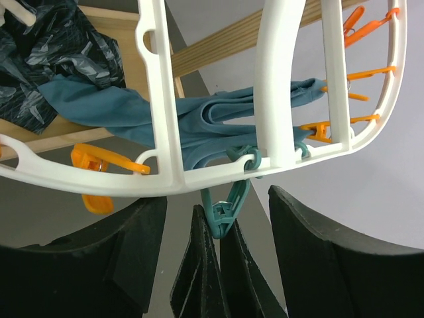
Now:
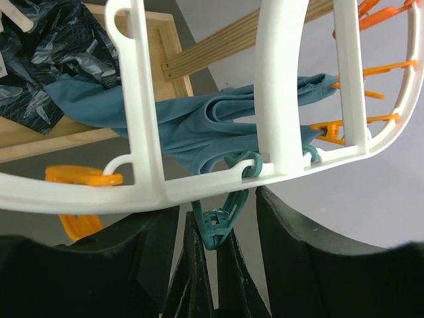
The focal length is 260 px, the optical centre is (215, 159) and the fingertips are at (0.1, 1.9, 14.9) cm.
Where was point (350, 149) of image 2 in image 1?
[336, 146]
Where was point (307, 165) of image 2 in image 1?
[298, 160]
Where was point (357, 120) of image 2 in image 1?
[342, 121]
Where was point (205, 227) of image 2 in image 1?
[213, 216]
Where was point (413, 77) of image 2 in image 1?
[393, 82]
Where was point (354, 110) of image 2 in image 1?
[339, 111]
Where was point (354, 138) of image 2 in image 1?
[339, 137]
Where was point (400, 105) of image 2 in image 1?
[381, 107]
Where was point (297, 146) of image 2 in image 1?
[290, 143]
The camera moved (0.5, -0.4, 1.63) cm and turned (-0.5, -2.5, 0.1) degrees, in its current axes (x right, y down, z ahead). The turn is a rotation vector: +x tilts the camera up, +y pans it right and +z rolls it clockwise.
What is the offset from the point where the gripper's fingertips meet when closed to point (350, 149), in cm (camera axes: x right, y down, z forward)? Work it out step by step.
In image 1: (336, 146)
Lens distortion: small
Corrected for the turn = (336, 146) rotated by (0.5, 2.5, -0.1) degrees = (350, 143)
Disparity in y = 143 - 149 = -6 px, too small to triangulate
Estimated depth ≈ 18.0 cm
Right of the camera ≈ 9.5 cm
Down from the camera ≈ -0.7 cm
Offset = (right, down, depth) - fingertips = (9.5, -0.7, 18.0) - (0.1, 1.9, 14.9) = (9.4, -2.6, 3.1) cm
Between the fingers? no
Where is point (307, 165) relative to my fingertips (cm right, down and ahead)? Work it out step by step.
In image 1: (298, 160)
Lens distortion: small
Corrected for the turn = (298, 160) rotated by (0.5, 2.5, -0.1) degrees = (311, 158)
Disparity in y = 158 - 165 = -7 px, too small to triangulate
Estimated depth ≈ 14.9 cm
Right of the camera = (x - centre x) × depth / focal length = (307 - 215) × 14.9 / 260 = 5.3 cm
Down from the camera = (y - centre y) × depth / focal length = (165 - 159) × 14.9 / 260 = 0.3 cm
Offset = (right, down, depth) - fingertips = (5.3, 0.3, 14.9) - (0.1, 1.9, 14.9) = (5.2, -1.6, 0.0) cm
Between the fingers? no
